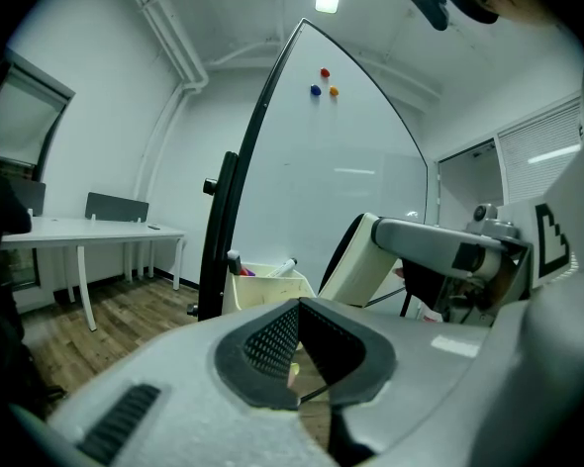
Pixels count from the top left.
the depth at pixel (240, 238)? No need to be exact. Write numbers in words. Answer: twenty-three centimetres
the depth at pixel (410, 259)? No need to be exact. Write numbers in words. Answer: nine centimetres
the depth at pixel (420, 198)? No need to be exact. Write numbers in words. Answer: seventy-four centimetres
